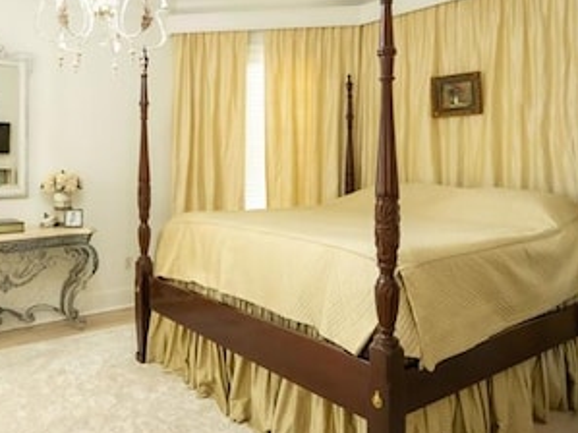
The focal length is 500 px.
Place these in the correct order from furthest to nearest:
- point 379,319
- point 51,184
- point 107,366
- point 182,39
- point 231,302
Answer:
1. point 182,39
2. point 51,184
3. point 107,366
4. point 231,302
5. point 379,319

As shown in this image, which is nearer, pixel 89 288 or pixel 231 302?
pixel 231 302

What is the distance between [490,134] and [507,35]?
67cm

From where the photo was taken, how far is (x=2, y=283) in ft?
10.8

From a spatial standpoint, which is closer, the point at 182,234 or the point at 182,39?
the point at 182,234

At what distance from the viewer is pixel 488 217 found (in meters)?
3.16

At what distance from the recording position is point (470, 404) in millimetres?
2219

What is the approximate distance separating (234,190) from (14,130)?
6.11ft

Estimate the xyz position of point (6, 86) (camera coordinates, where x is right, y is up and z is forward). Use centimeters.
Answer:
(-207, 96, 334)

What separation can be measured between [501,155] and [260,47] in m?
2.12

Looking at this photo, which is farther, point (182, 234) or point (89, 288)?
point (89, 288)

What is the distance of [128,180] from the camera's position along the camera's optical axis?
412 centimetres

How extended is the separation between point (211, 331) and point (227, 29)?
284cm

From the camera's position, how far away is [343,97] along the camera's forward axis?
4478 mm

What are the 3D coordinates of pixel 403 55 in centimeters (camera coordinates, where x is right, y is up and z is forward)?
(87, 131, 421)

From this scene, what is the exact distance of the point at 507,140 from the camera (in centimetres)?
370

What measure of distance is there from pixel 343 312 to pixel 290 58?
3004 mm

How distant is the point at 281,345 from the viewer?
215 cm

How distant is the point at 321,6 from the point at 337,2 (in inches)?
5.1

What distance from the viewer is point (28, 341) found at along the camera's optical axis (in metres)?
3.27

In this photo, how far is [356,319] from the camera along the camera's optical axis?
6.14 feet

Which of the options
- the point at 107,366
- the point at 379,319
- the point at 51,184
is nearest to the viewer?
the point at 379,319

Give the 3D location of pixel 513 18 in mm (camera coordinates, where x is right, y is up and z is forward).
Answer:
(1444, 1332, 3607)
